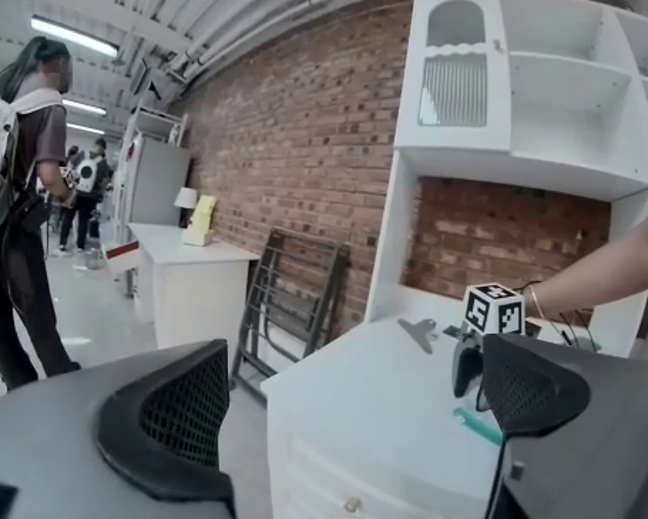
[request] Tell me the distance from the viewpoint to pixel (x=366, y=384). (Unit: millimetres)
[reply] Somewhere near 371 mm.
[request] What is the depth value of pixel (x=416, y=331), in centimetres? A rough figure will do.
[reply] Its depth is about 56 cm.
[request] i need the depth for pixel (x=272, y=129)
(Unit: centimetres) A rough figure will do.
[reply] Estimated at 130 cm.
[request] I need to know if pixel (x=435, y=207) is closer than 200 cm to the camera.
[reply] Yes.
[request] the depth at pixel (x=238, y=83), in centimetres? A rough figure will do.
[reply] 161 cm.
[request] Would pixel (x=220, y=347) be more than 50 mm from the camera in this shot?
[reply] Yes.
